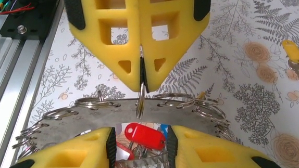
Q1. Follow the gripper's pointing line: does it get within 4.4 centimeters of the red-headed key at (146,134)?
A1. No

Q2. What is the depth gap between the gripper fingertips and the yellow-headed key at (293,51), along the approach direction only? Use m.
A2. 0.221 meters along the approach axis.

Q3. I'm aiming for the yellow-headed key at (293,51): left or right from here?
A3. I'd say right.

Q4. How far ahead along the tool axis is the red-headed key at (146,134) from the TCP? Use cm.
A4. Roughly 9.8 centimeters ahead of the tips.

